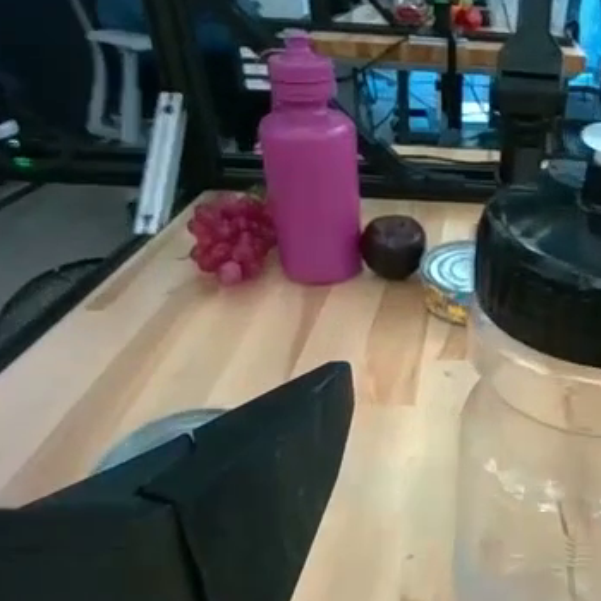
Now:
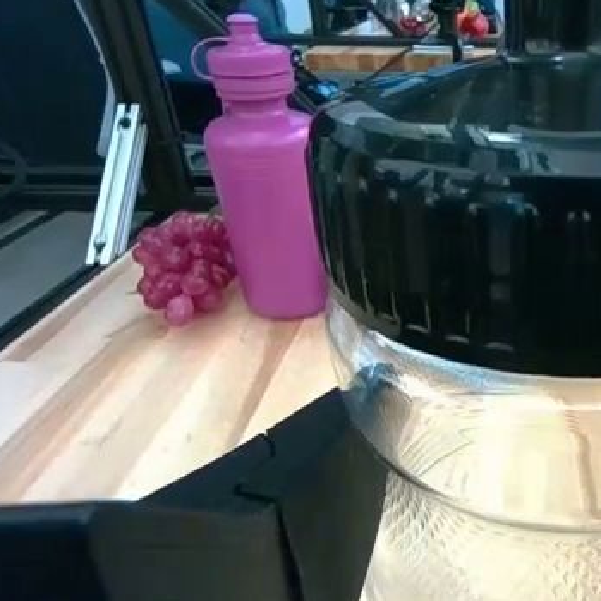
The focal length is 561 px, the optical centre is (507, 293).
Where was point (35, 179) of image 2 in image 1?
[80, 155]
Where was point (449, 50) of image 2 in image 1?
[443, 42]
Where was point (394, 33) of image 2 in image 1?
[390, 21]
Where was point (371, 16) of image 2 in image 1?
[366, 2]
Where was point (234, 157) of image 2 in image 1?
[284, 148]
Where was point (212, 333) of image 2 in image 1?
[256, 294]
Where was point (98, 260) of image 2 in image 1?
[146, 229]
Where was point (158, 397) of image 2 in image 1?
[220, 342]
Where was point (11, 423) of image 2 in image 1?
[104, 358]
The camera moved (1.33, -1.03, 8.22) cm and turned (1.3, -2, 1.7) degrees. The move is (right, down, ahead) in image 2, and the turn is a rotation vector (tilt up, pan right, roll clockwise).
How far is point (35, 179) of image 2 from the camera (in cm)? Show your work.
Match in image 1: (80, 155)
Lens distortion: too large to triangulate
Depth by eye ≈ 58.0 cm
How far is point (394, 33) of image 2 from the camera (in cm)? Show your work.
Match in image 1: (390, 21)
Lens distortion: small
Corrected for the turn = (390, 21) rotated by (-1.3, 2, -1.7) degrees = (404, 42)
Shift in x = 404 − 394 = 10 px
Pixels from centre = 404 − 507 = -103 px
Depth = (focal length × move right − pixels from centre × move ahead) / shift = (561 × 1.33 − (-103) × 8.22) / 10 = (746.13 − (-846.66)) / 10 = 1592.79 / 10 = 159.3 cm
